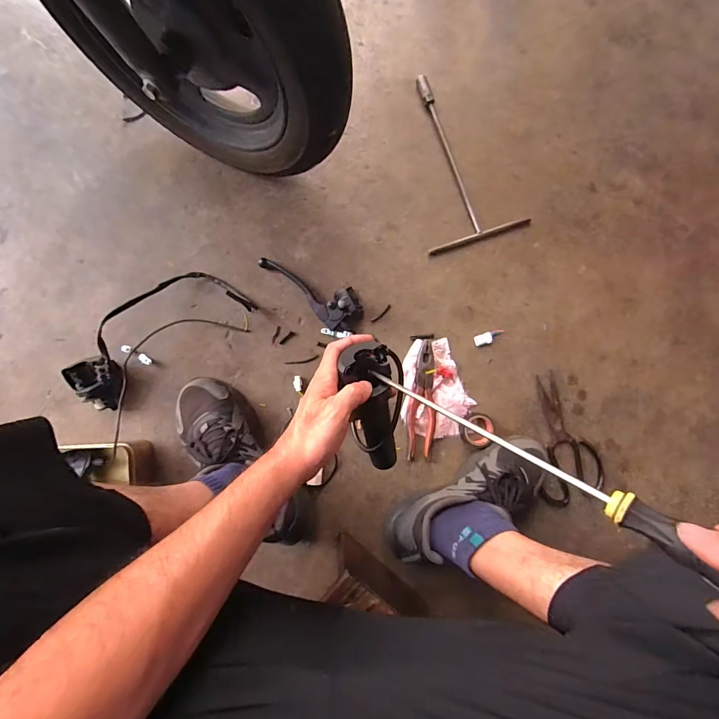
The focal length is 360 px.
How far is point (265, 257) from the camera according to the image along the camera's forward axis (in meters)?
0.604

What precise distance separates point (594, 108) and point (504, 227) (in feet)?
0.995

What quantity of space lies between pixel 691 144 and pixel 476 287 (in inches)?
20.83

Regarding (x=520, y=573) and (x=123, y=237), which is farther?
(x=123, y=237)

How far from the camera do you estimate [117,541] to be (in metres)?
0.324

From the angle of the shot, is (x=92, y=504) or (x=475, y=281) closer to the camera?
(x=92, y=504)

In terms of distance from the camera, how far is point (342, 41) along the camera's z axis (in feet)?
1.216

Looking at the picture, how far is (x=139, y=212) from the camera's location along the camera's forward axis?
23.70 inches

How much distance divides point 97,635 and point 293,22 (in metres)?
0.519

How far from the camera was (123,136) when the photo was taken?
0.620 meters

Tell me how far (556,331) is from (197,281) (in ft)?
2.066

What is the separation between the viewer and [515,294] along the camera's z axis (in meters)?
0.642

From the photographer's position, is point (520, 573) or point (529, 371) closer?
point (520, 573)

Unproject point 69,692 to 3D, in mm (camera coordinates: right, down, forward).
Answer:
(-160, 184, 200)

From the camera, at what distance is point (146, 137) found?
62.3cm

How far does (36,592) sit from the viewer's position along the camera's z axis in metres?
0.277

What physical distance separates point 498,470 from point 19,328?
79.1 cm

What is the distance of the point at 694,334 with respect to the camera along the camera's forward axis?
2.240 feet

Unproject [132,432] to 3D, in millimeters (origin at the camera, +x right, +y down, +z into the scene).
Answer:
(-357, 115, 569)

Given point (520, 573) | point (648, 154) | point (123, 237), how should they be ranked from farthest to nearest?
point (648, 154) > point (123, 237) > point (520, 573)

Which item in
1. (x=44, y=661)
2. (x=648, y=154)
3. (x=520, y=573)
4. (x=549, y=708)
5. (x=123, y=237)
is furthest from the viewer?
(x=648, y=154)

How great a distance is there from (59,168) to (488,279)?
0.746m

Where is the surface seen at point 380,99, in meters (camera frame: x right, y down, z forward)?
(0.037, -0.468, 0.651)
